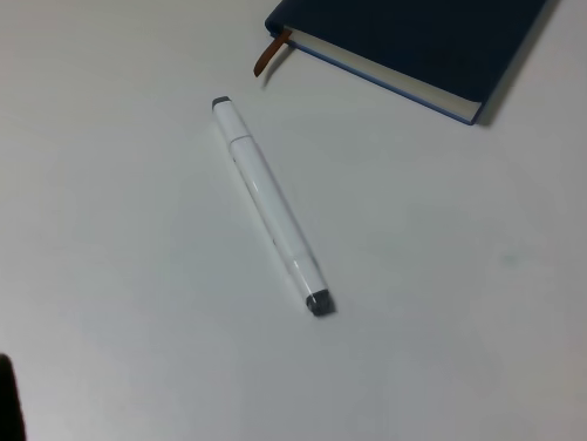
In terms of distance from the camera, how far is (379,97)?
1.525ft

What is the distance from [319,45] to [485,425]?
26.1 centimetres

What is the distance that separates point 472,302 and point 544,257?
0.052 m

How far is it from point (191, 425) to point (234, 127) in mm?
186

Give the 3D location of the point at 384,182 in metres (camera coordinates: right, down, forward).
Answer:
(0.055, -0.023, 0.428)

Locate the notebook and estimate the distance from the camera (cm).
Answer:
[429,7], 48.5 cm

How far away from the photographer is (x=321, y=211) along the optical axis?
0.415 metres

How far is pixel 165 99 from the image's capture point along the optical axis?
0.461 m

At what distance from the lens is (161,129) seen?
44.7 centimetres

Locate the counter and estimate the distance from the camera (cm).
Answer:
[84, 231], 40.6 cm

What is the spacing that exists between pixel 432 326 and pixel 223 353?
11.1cm

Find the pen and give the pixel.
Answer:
[268, 204]

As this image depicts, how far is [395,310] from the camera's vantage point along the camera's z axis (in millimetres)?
382

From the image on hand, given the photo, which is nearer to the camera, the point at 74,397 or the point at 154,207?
the point at 74,397

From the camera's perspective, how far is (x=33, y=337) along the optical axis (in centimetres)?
37.0

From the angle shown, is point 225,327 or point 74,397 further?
point 225,327

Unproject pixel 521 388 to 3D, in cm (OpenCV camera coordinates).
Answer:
(11.5, 8.5, 36.1)

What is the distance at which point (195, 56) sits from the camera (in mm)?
481

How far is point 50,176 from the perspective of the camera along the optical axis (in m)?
0.426

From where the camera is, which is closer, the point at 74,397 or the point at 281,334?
the point at 74,397
